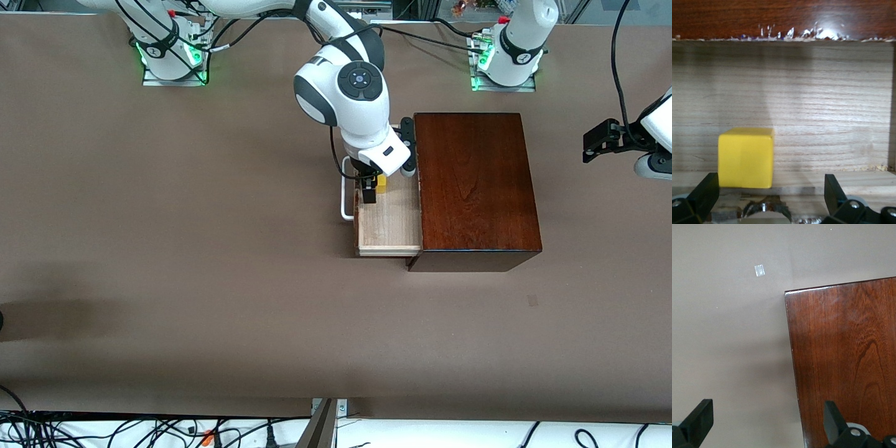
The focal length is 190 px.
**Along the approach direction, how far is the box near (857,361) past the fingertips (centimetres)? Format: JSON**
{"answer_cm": 20.5}

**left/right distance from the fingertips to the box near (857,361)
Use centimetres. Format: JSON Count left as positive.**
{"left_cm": -16.0}

